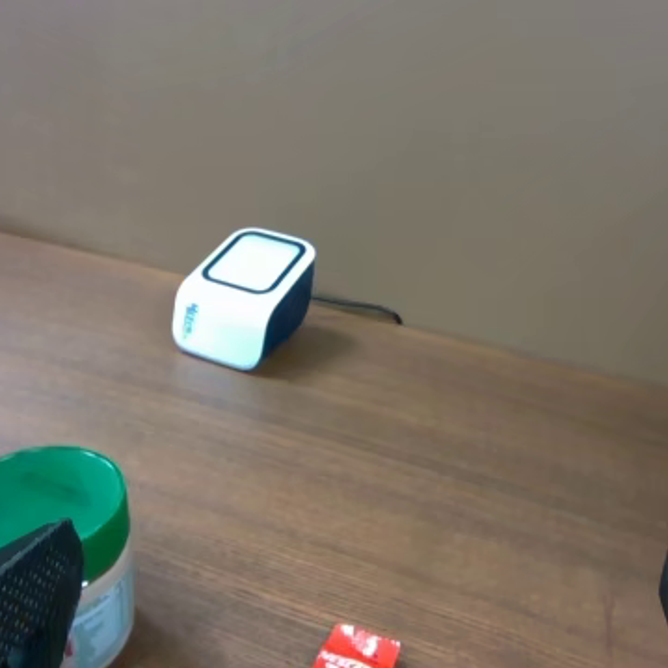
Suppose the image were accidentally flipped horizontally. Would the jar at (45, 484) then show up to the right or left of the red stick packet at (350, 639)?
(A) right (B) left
(A) right
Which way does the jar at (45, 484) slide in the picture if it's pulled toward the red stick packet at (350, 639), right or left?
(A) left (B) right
(B) right
